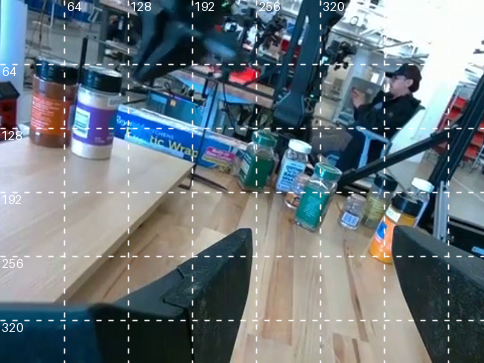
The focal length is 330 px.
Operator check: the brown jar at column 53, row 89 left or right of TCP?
left
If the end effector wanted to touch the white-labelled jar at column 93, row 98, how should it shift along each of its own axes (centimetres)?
left: 24.7 centimeters; up: 2.0 centimeters; forward: 30.4 centimeters
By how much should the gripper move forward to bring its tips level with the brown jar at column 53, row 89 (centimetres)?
30.3 centimeters
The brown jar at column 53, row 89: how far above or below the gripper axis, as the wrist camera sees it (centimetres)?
up: 3.1 centimeters
